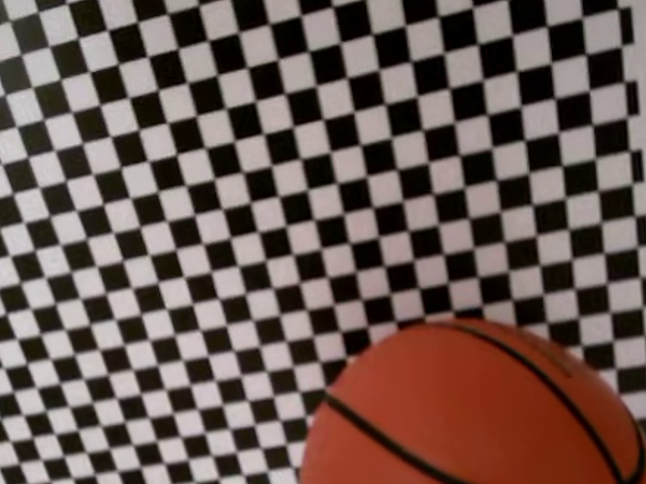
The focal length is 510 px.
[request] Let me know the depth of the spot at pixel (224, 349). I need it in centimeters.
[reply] roughly 12.9 centimeters
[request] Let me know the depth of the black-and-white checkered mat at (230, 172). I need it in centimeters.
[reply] roughly 11.9 centimeters
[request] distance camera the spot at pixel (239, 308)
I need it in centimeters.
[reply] roughly 12.6 centimeters
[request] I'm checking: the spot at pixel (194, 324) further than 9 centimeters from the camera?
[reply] yes
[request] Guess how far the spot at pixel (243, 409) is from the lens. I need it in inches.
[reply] roughly 5.2 inches
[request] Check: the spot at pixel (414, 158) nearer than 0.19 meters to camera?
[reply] yes
